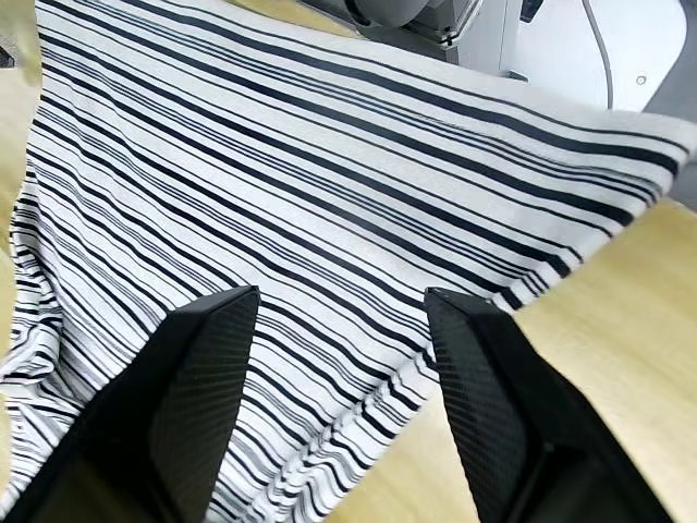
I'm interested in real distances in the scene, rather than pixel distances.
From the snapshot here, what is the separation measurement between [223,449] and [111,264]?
0.716 ft

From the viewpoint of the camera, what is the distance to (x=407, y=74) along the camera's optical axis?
14.7cm

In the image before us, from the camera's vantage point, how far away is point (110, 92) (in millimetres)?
222

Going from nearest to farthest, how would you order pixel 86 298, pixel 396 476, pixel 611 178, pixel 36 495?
pixel 36 495
pixel 611 178
pixel 396 476
pixel 86 298

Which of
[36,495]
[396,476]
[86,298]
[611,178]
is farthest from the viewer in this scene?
[86,298]

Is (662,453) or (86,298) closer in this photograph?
(662,453)

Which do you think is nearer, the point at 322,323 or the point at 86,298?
the point at 322,323

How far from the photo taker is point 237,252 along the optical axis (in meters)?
0.192

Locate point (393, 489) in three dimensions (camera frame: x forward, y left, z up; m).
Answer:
(0.166, -0.021, -0.106)

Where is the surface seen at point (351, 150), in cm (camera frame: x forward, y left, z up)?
(16.0, 0.0, 6.3)

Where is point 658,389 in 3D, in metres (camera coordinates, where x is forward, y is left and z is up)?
(0.130, -0.122, -0.043)

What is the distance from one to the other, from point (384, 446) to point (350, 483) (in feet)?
0.100

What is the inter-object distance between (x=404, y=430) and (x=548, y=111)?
0.151 meters

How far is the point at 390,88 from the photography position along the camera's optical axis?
15.1 cm

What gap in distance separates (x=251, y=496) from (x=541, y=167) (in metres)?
0.241

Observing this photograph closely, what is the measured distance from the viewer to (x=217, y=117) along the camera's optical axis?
0.622 feet

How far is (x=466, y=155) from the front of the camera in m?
0.140

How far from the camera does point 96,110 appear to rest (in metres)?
0.230

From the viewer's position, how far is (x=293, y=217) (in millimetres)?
175

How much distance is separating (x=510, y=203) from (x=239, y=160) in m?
0.143

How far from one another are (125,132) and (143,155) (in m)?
0.022

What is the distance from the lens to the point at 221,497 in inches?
8.51

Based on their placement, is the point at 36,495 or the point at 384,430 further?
the point at 384,430
